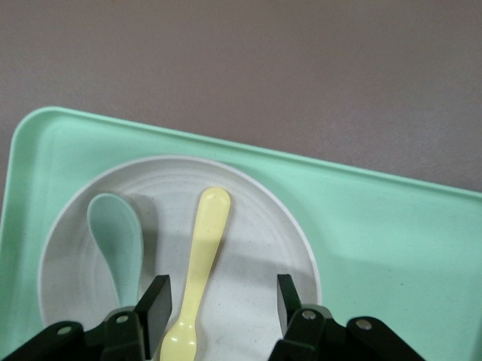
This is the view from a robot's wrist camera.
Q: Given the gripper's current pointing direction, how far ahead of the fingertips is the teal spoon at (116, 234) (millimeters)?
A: 45 mm.
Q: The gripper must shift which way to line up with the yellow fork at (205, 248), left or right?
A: Left.
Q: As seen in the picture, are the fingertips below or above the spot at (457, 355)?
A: Above.
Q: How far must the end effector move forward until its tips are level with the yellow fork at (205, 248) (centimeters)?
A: 4.9 cm.
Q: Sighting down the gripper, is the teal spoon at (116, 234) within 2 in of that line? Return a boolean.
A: False
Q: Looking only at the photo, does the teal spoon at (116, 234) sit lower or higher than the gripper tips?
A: Higher.
